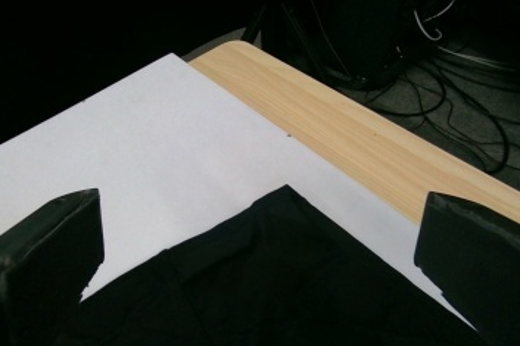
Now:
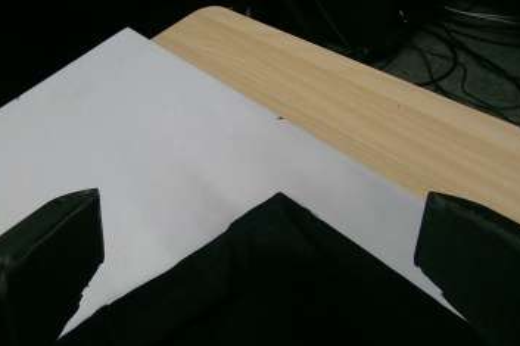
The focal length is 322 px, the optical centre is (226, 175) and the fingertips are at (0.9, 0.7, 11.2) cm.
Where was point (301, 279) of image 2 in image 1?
[298, 240]
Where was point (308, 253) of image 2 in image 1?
[303, 224]
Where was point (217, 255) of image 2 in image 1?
[244, 221]
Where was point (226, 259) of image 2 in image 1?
[249, 224]
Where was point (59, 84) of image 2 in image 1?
[118, 93]
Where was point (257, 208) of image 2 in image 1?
[271, 193]
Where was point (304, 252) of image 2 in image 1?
[301, 223]
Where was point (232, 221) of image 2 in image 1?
[254, 201]
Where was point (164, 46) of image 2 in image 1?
[199, 70]
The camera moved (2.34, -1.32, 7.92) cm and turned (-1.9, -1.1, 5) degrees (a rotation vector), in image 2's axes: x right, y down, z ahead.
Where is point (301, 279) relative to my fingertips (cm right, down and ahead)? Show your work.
Match in image 1: (298, 240)
Lens distortion: small
Without the rotation = (298, 240) rotated by (1.9, 1.1, -5) degrees = (309, 222)
Parallax in y = 222 - 279 = -57 px
Pixels from centre = 222 - 175 = 47 px
Depth = (focal length * move down - pixels from centre * move ahead) / parallax = (322 * (-1.32) - 47 * 7.92) / (-57) = (-425.04 - 372.24) / (-57) = -797.28 / (-57) = 14.0 cm
Right of the camera = (x - centre x) * depth / focal length = (301 - 226) * 14.0 / 322 = 3.3 cm
Down from the camera = (y - centre y) * depth / focal length = (279 - 175) * 14.0 / 322 = 4.5 cm
From the fingertips = (right, down, depth) - fingertips = (3.3, 4.5, 14.0) - (0.9, 0.7, 11.2) = (2.4, 3.8, 2.8) cm
Between the fingers? no
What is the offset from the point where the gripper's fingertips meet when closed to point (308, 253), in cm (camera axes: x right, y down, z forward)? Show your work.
Match in image 1: (303, 224)
Lens distortion: small
Without the rotation = (303, 224) rotated by (1.9, 1.1, -5) degrees = (313, 206)
Parallax in y = 206 - 253 = -47 px
Pixels from centre = 206 - 175 = 31 px
Depth = (focal length * move down - pixels from centre * move ahead) / parallax = (322 * (-1.32) - 31 * 7.92) / (-47) = (-425.04 - 245.52) / (-47) = -670.56 / (-47) = 14.3 cm
Right of the camera = (x - centre x) * depth / focal length = (308 - 226) * 14.3 / 322 = 3.6 cm
Down from the camera = (y - centre y) * depth / focal length = (253 - 175) * 14.3 / 322 = 3.5 cm
From the fingertips = (right, down, depth) - fingertips = (3.6, 3.5, 14.3) - (0.9, 0.7, 11.2) = (2.7, 2.8, 3.1) cm
Between the fingers? no
